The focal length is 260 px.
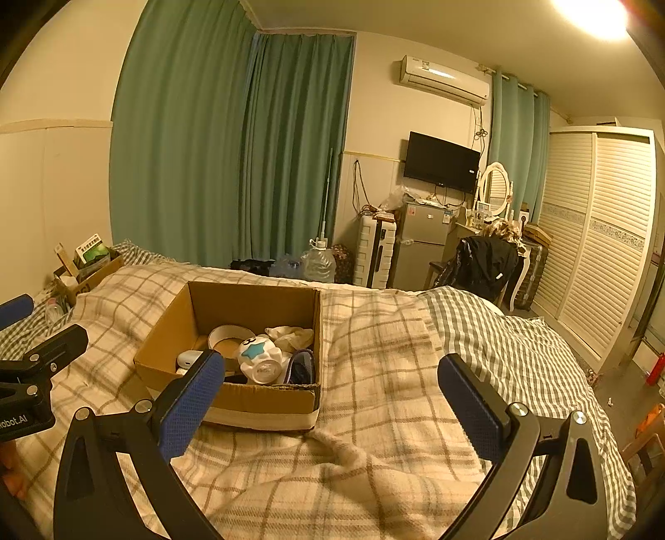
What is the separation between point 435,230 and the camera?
6.457ft

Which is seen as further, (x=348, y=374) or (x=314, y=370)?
(x=348, y=374)

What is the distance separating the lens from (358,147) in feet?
6.947

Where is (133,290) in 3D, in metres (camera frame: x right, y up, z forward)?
(-0.382, -0.023, 0.385)

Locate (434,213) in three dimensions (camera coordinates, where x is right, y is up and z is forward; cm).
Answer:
(83.7, 52.8, 192.8)

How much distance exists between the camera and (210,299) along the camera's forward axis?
388 mm

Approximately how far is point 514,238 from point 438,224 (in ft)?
2.546

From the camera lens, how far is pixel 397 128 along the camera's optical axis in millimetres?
2015

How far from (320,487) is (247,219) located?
2.452m

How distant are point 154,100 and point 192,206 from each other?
0.780 m

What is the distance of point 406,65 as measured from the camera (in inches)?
64.13

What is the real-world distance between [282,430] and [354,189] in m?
2.238

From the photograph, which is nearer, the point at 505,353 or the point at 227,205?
the point at 505,353

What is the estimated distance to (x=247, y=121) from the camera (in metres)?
1.979

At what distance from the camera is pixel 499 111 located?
176.7 centimetres

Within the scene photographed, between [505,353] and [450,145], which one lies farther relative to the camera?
[450,145]

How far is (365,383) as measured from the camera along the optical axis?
13.50 inches

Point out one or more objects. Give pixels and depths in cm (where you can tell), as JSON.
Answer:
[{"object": "white earbud case", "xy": [187, 359]}, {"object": "dark pouch", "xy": [301, 368], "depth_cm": 26.6}, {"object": "blue star", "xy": [254, 351], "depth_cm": 27.4}, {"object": "tape roll", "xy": [228, 339], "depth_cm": 41.7}]
